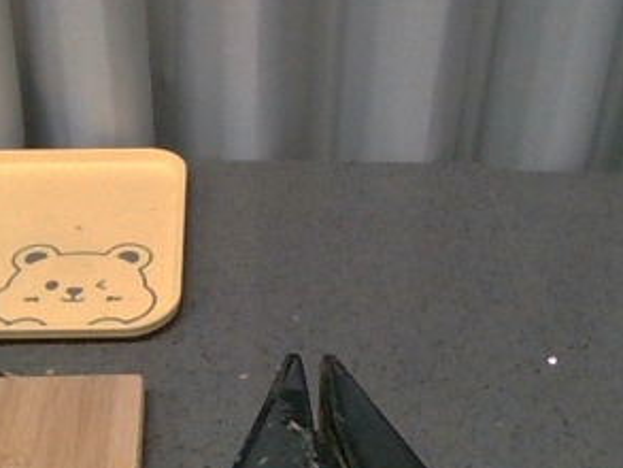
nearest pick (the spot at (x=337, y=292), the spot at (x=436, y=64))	The spot at (x=337, y=292)
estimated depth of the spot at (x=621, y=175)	28.8 inches
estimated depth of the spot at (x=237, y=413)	18.4 inches
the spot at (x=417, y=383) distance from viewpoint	19.6 inches
